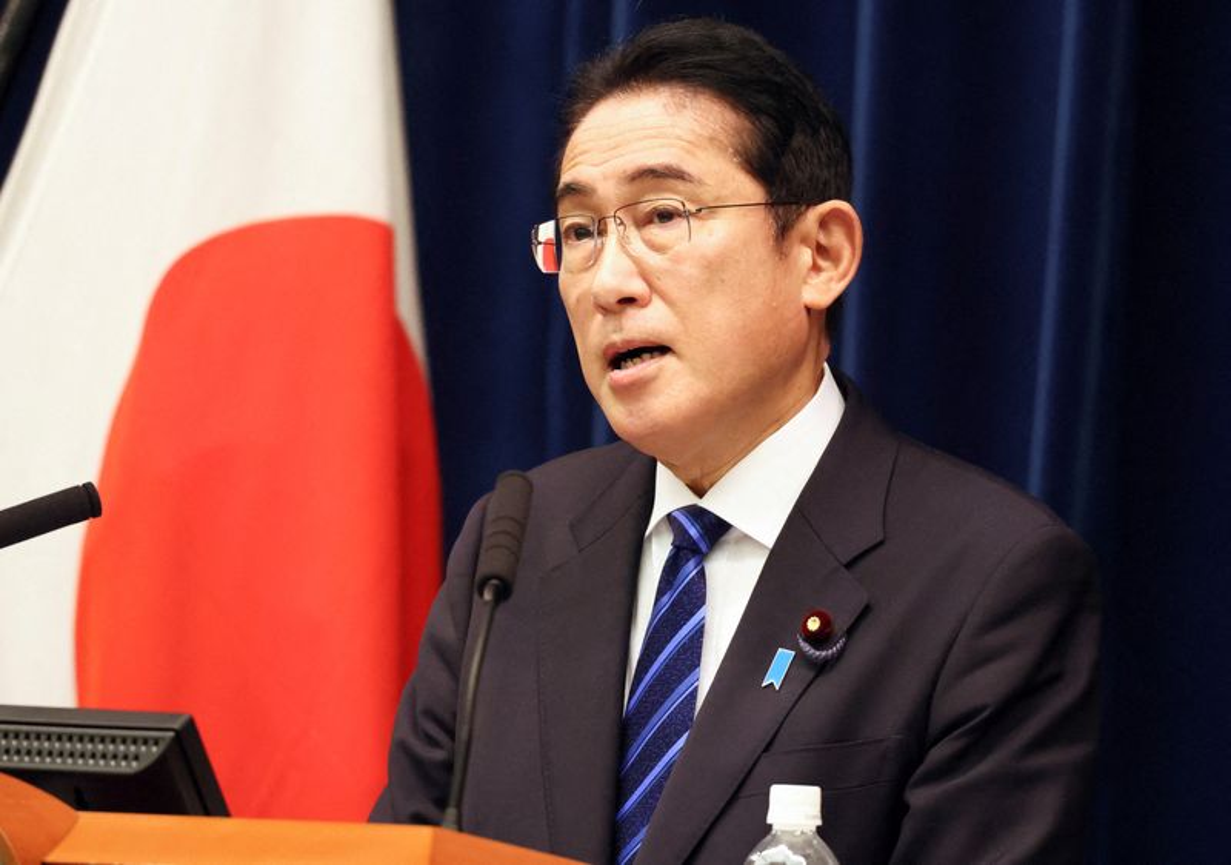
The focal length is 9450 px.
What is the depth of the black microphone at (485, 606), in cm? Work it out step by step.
Opposite edges: (514, 470), (442, 826)
True size across the line of sight ≈ 17.7 cm
Size in the image = √((514 - 442)² + (826 - 470)²) = 363 px
Distance = focal length × true size / size in the image = 9450 × 17.7 / 363 = 460.8 cm
